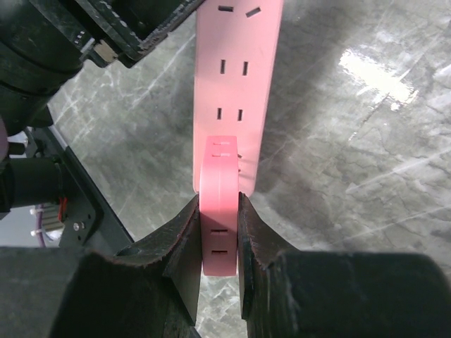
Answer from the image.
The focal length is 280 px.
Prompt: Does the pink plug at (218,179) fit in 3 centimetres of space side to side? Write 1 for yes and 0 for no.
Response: 1

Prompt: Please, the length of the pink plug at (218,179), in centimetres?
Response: Probably 7.2 centimetres.

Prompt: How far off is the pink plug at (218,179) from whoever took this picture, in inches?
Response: 4.8 inches, roughly.

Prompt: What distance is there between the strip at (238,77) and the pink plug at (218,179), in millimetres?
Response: Looks like 66 millimetres.

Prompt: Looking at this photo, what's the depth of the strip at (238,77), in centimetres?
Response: I'd estimate 15.6 centimetres.

